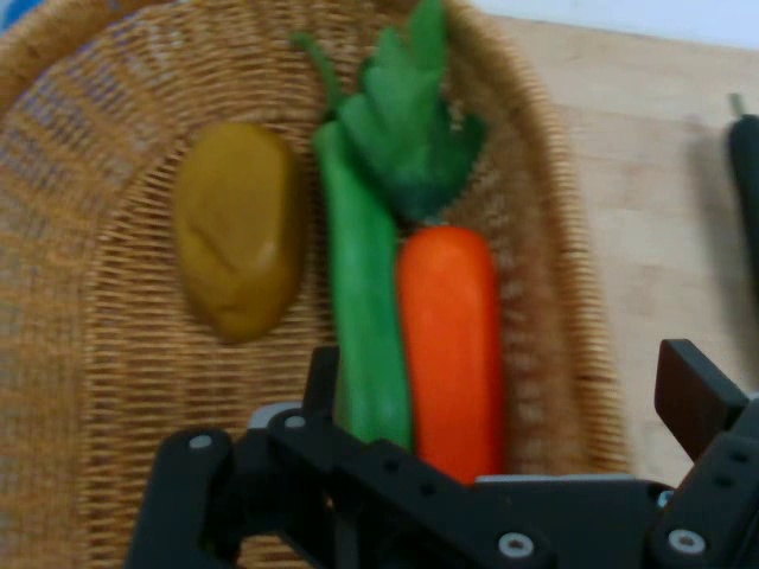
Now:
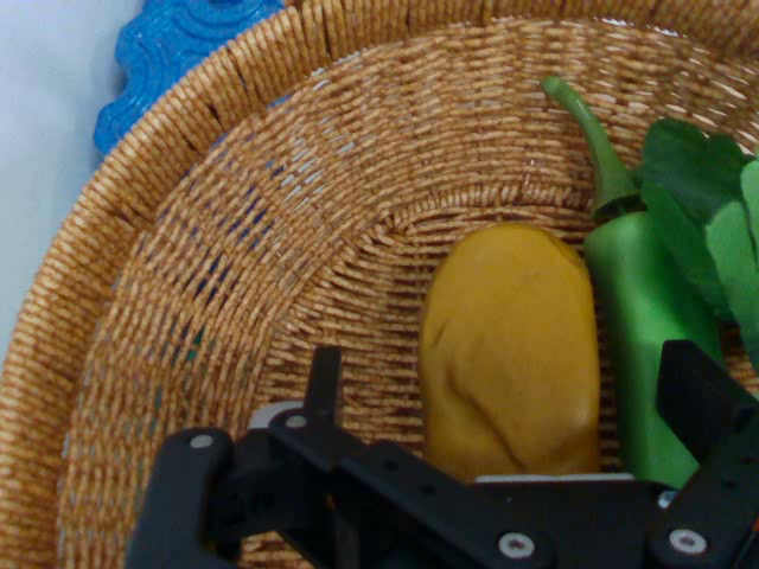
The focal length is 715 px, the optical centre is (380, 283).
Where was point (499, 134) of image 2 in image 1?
[263, 71]
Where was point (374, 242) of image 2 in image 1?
[176, 152]
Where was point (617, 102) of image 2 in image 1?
[336, 45]
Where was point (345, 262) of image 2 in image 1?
[156, 166]
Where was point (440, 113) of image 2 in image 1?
[217, 55]
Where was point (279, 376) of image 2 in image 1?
[107, 248]
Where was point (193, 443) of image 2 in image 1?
on the gripper
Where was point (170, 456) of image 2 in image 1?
on the gripper
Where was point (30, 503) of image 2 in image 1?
out of view
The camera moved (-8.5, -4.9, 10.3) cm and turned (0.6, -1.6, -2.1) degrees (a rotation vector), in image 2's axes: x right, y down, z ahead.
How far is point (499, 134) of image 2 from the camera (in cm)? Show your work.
Match in image 1: (263, 71)
Lens distortion: small
Without the rotation = (263, 71) rotated by (-0.6, 1.6, 2.1) degrees = (291, 76)
Parallax in x = 291 - 499 = -208 px
Pixels from centre = 291 - 380 = -89 px
Depth = (focal length * move right - pixels from centre * move ahead) / parallax = (715 * (-8.5) - (-89) * 10.3) / (-208) = (-6077.5 - (-916.7)) / (-208) = -5160.8 / (-208) = 24.8 cm
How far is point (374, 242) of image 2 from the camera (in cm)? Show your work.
Match in image 1: (176, 152)
Lens distortion: small
Without the rotation = (176, 152) rotated by (-0.6, 1.6, 2.1) degrees = (203, 154)
Parallax in x = 203 - 374 = -171 px
Pixels from centre = 203 - 380 = -177 px
Depth = (focal length * move right - pixels from centre * move ahead) / parallax = (715 * (-8.5) - (-177) * 10.3) / (-171) = (-6077.5 - (-1823.1)) / (-171) = -4254.4 / (-171) = 24.9 cm
